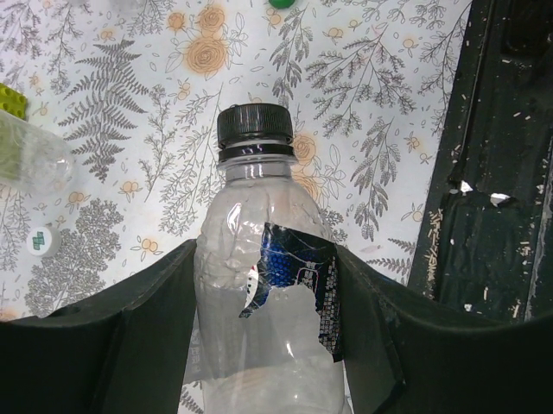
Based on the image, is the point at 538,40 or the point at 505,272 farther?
the point at 538,40

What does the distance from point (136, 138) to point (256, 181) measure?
260 millimetres

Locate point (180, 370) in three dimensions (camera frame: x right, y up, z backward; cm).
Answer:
(-3.2, -5.6, -11.8)

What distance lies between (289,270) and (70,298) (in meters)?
0.297

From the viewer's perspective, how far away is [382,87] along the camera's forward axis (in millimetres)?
304

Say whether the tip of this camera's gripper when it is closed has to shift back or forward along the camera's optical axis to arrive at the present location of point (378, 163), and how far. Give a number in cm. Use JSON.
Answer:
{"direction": "forward", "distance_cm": 14.3}

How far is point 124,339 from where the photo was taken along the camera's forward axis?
0.074m

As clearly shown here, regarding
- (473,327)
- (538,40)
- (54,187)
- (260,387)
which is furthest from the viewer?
(54,187)

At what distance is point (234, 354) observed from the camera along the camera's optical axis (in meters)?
0.107

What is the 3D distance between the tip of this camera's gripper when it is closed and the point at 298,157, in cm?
17.1

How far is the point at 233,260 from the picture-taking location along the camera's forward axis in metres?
0.110

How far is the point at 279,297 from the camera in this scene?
4.16 inches

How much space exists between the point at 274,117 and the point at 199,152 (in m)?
0.212

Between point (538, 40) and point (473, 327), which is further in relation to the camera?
point (538, 40)

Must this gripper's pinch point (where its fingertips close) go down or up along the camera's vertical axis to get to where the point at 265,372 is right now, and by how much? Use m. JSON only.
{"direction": "down", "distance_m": 0.033}

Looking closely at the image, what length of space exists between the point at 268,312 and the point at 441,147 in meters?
0.251

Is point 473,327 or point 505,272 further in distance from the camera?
point 505,272

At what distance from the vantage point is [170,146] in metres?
0.329

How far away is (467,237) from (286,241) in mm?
229

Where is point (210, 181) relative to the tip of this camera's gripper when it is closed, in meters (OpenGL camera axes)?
(-0.054, 0.045, -0.166)

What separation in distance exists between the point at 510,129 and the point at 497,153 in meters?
0.023

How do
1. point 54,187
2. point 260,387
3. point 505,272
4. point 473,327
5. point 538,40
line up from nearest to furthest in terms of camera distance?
point 473,327 < point 260,387 < point 505,272 < point 538,40 < point 54,187

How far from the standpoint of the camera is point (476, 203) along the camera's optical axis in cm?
27.8

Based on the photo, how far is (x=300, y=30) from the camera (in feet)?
1.073

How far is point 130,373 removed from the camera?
0.077m

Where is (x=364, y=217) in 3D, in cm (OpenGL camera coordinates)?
(8.0, -0.6, -28.7)

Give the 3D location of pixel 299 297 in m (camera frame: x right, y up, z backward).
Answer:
(0.009, -0.028, -0.108)
